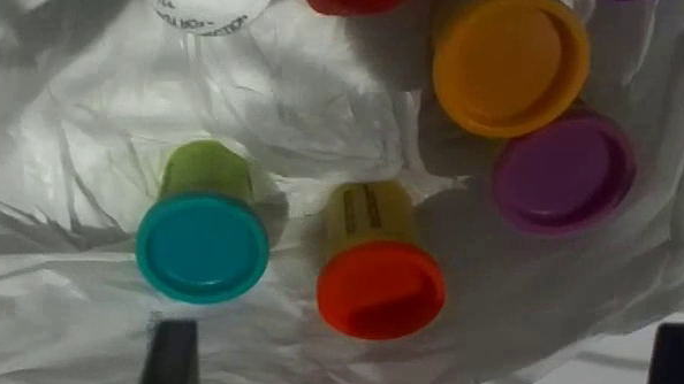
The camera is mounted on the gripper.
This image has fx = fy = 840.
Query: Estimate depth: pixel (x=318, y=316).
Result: 0.370 m
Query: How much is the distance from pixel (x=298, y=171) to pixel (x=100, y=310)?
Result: 0.100 m
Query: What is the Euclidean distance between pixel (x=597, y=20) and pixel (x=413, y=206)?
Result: 0.105 m
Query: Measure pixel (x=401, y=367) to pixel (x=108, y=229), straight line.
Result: 0.137 m
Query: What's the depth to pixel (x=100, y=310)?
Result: 0.329 m
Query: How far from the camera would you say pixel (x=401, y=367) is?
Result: 0.348 m
